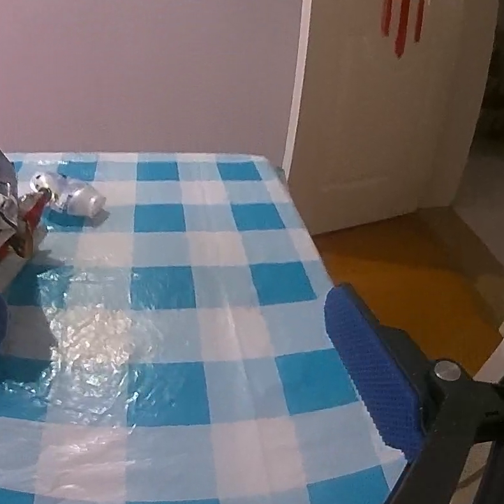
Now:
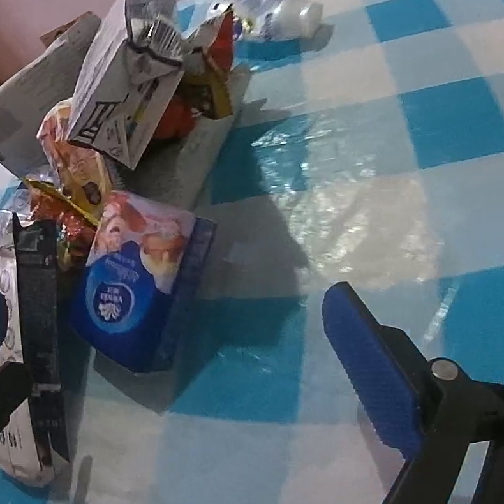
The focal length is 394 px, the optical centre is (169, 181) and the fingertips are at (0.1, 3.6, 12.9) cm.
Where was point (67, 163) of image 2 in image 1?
out of view
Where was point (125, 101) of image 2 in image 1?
out of view
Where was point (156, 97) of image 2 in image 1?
out of view
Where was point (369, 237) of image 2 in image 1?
[93, 339]
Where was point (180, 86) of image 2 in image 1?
[11, 237]
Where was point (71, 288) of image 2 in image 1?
out of view
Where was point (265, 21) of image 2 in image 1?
[66, 199]
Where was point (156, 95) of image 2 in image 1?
out of view
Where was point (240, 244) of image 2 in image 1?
[20, 328]
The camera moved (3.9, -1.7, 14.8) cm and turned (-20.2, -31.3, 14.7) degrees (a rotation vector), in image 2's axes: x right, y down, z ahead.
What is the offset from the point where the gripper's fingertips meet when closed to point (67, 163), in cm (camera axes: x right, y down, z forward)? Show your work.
Same point in image 1: out of view, so can't triangulate
Depth by eye ~ 23.0 cm
Right of the camera ~ -6.1 cm
Down from the camera ~ -1.1 cm
Offset = (right, down, depth) - fingertips = (-6.1, -1.1, 23.0) - (0.1, 3.6, 12.9) = (-6.2, -4.7, 10.1) cm
Would closing now pinch that exact spot? no
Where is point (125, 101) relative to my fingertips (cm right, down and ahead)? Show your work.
Same point in image 1: out of view, so can't triangulate
Depth by eye ~ 15.9 cm
Right of the camera = (x - centre x) * depth / focal length = (125 - 169) * 15.9 / 394 = -1.8 cm
Down from the camera = (y - centre y) * depth / focal length = (101 - 181) * 15.9 / 394 = -3.2 cm
Offset = (right, down, depth) - fingertips = (-1.8, -3.2, 15.9) - (0.1, 3.6, 12.9) = (-1.9, -6.8, 3.0) cm
Would closing now pinch that exact spot? no
